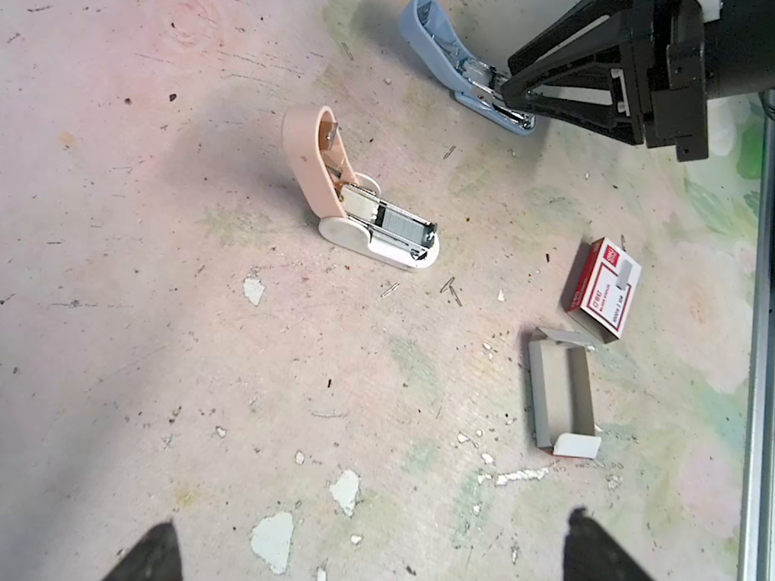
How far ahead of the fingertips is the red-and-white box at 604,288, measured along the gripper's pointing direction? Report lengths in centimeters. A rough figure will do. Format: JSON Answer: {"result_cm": 19}
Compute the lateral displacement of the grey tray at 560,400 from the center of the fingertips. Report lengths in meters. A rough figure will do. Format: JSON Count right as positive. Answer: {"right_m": 0.11}
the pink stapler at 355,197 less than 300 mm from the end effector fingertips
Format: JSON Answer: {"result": true}
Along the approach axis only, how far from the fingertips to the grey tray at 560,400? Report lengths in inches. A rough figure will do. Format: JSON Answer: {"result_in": 6}
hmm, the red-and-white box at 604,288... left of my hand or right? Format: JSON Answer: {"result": "right"}
